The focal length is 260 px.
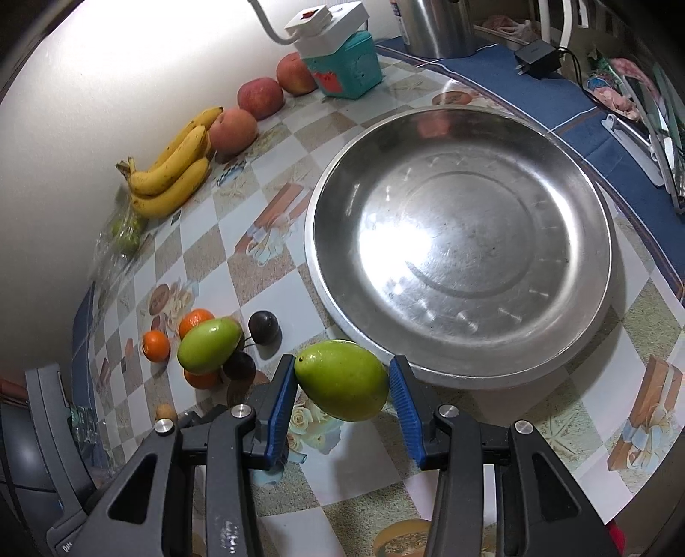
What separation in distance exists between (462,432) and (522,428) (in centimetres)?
2.1

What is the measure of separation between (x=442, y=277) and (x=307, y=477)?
0.177 metres

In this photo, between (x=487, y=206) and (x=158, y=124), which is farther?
(x=158, y=124)

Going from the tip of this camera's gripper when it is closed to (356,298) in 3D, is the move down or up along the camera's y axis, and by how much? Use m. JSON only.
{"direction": "up", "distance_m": 0.034}

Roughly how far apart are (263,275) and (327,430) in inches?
5.65

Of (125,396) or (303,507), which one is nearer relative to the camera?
(303,507)

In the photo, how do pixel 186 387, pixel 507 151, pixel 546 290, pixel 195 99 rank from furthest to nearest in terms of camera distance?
1. pixel 195 99
2. pixel 186 387
3. pixel 507 151
4. pixel 546 290

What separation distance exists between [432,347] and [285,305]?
121 millimetres

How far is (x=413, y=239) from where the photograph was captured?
7.50 inches

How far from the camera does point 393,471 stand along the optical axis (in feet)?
0.471

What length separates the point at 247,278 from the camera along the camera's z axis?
0.777 feet

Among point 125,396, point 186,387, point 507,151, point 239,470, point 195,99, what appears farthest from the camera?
point 195,99

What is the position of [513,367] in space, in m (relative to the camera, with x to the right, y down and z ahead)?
(0.095, 0.040, 0.118)

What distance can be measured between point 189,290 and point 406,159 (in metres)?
0.268

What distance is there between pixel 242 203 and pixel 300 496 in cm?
29.7

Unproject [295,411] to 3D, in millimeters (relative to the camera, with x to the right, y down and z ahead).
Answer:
(-34, 88, 181)

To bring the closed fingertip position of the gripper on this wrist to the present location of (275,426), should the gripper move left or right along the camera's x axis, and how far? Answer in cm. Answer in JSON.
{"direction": "left", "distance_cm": 2.1}

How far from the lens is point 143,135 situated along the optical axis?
0.313m

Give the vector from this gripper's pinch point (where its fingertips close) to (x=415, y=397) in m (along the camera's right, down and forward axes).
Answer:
(0.025, -0.001, -0.046)

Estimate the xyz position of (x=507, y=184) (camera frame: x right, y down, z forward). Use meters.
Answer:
(0.140, -0.093, 0.174)

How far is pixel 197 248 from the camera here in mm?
283

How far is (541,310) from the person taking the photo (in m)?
0.140

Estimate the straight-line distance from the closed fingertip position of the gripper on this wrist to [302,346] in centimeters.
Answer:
7.4

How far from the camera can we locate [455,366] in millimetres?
133

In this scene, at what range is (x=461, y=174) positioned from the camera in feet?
0.632

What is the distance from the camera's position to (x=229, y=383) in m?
0.210

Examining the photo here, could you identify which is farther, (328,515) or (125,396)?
(125,396)
